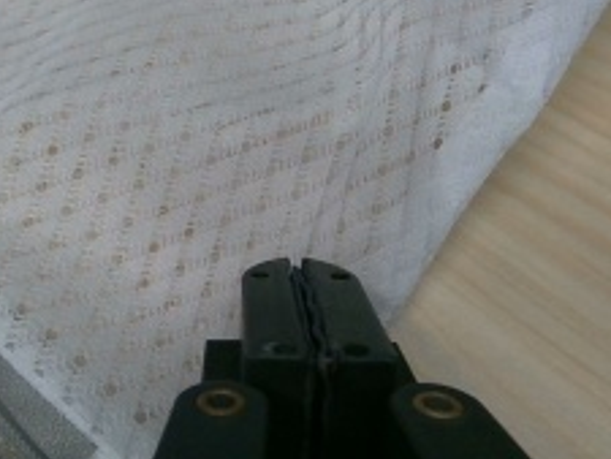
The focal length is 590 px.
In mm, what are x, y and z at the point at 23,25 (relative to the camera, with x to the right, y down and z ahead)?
(-78, -56, 157)

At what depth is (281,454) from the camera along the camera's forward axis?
0.245ft

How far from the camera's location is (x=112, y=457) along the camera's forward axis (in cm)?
9.2

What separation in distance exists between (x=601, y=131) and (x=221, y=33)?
0.309ft

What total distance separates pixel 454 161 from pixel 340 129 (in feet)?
0.09

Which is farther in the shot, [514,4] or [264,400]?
[514,4]

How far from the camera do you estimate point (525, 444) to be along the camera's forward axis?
11.3 cm

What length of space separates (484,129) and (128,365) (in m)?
0.10

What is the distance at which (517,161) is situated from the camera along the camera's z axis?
0.14m

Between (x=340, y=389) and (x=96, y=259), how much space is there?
0.256 feet

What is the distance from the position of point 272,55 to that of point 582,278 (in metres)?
0.09

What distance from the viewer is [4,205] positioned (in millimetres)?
134

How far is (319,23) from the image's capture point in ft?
0.52

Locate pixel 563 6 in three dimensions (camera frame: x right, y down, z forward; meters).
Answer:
(0.063, -0.055, 0.158)

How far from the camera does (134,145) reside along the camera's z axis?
14.3 centimetres

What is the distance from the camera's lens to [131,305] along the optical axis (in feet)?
0.41

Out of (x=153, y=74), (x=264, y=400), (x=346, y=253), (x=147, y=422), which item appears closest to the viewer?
(x=264, y=400)

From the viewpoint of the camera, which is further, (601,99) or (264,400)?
(601,99)

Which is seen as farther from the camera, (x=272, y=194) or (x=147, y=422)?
(x=272, y=194)

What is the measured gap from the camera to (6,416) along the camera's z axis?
0.10 metres

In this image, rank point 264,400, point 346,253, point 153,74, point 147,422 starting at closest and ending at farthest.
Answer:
point 264,400, point 147,422, point 346,253, point 153,74

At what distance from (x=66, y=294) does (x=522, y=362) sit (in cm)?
9.5

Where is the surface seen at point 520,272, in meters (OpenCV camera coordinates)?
(0.044, 0.009, 0.127)
